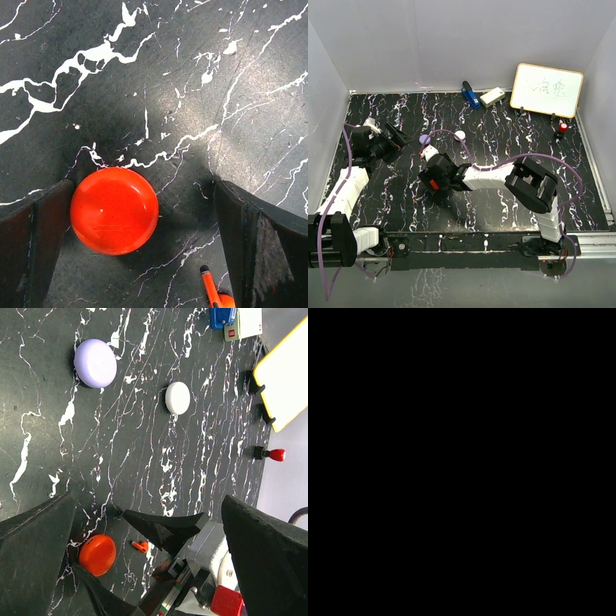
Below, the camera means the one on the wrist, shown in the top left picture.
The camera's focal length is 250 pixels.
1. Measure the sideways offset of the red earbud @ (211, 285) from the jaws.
It's 4.0 cm to the right.
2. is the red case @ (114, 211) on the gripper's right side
nope
